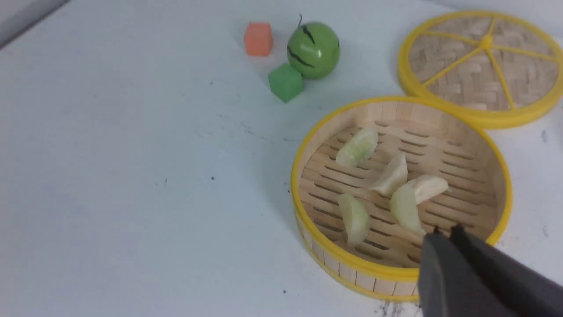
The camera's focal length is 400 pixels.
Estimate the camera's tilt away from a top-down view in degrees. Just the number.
37
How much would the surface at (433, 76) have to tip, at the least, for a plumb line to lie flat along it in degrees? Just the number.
79
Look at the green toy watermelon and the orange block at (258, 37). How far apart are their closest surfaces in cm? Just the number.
6.9
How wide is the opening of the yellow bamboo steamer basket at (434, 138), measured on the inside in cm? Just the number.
21.0
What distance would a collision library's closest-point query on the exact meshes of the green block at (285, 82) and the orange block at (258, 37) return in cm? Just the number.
7.0
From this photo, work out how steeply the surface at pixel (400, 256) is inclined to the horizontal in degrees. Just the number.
6
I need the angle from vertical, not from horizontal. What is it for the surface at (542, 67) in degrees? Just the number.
76
